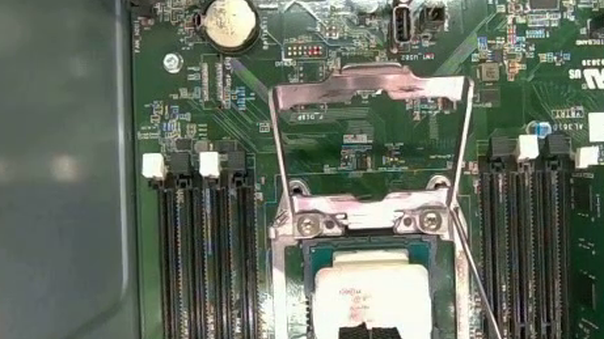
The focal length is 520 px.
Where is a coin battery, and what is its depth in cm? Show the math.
Location: (229, 21)
Edge pixels: (211, 1), (252, 45)
Span in pixels = sqrt((252 - 211)**2 + (45 - 1)**2) = 60 px
Physical span ~ 2.3 cm
Depth = focal length * physical span / span in pixels = 520 * 2.3 / 60 = 19.9 cm
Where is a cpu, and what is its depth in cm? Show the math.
Location: (374, 295)
Edge pixels: (312, 316), (431, 316)
Span in pixels = 431 - 312 = 119 px
Physical span ~ 4.5 cm
Depth = focal length * physical span / span in pixels = 520 * 4.5 / 119 = 19.7 cm
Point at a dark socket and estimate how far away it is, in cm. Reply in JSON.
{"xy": [311, 279], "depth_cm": 19.9}
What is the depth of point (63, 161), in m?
0.156
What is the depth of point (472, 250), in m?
0.202
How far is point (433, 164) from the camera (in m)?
0.204
